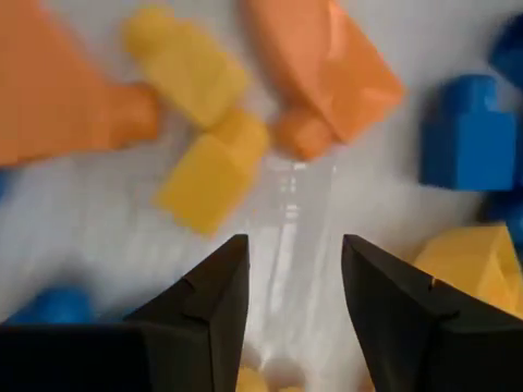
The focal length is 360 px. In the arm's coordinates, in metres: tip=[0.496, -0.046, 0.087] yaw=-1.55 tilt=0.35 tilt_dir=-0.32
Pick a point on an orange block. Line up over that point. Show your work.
Orange block: pixel (17, 103)
Spot straight below the gripper: (261, 223)
Gap right in the image ≈ -0.105 m
Gap up in the image ≈ 0.055 m
Image right, in the arm's axes = (cos(yaw), sin(yaw)) = (cos(-1.55), sin(-1.55)) = (0.021, -1.000)
Image up, in the arm's axes = (-sin(yaw), cos(yaw)) = (1.000, 0.021)
Move = gap right × image right + gap up × image up = -0.105 × (0.021, -1.000) + 0.055 × (1.000, 0.021) = (0.053, 0.106) m
New position = tip + move = (0.496, -0.046) + (0.053, 0.106) = (0.549, 0.060) m
Distance to move = √(0.053² + 0.106²) = 0.119 m
Lined up before the move (within 0.02 m)? 0.119 ≥ 0.02, so no
